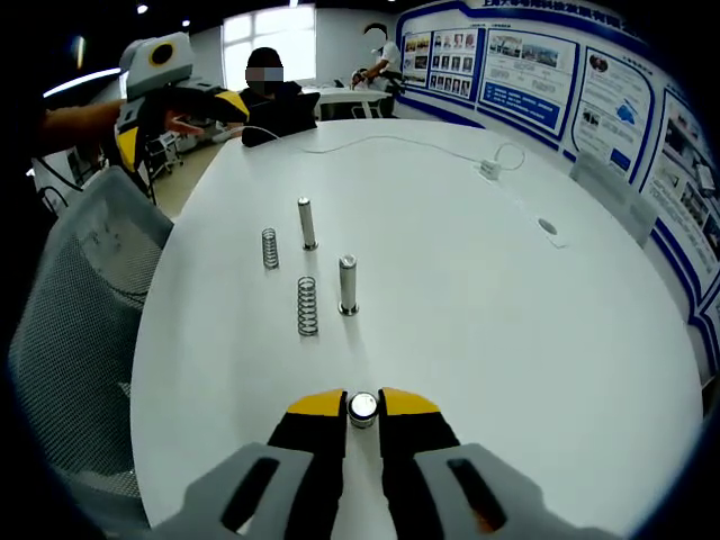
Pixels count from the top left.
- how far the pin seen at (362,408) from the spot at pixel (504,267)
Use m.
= 0.225
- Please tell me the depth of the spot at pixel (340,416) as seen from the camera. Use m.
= 0.077
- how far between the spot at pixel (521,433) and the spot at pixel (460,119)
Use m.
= 3.318
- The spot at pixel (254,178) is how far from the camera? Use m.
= 0.371
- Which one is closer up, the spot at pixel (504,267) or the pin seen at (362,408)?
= pin seen at (362,408)
